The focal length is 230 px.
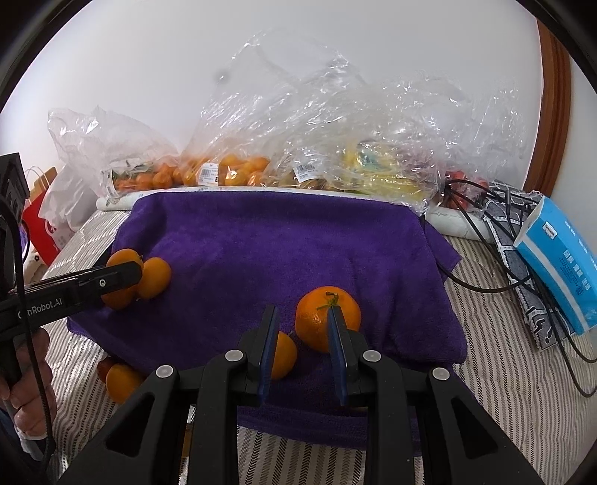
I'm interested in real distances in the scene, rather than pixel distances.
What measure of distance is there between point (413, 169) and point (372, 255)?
0.335 ft

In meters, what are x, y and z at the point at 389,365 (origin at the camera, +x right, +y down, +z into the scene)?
(0.030, 0.039, 0.069)

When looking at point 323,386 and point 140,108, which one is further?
point 140,108

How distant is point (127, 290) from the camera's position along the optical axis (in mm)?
169

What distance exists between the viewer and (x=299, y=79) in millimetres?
275

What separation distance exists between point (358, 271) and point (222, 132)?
0.296 m

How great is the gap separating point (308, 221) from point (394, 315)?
0.132 m

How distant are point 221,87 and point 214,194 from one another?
18.3 centimetres

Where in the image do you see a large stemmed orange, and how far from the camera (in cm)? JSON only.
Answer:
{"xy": [317, 316], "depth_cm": 13.4}

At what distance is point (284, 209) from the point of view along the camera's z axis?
0.809 feet

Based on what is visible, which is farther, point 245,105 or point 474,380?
point 245,105

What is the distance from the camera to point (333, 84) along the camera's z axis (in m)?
0.271

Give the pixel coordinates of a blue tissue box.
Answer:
[559, 262]

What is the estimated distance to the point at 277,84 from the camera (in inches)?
10.64

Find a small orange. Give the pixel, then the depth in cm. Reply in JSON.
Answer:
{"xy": [284, 355], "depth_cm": 12.4}

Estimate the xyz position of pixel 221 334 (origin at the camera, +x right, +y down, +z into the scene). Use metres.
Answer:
(-0.062, 0.061, 0.161)

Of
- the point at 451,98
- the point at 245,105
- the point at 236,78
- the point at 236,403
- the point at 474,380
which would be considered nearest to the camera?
the point at 236,403

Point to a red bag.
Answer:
[41,232]

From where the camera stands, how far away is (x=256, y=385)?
0.066 m

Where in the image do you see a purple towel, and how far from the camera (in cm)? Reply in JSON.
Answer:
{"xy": [284, 246], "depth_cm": 23.0}

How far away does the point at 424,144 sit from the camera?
23.0cm

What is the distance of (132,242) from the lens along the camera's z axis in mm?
216
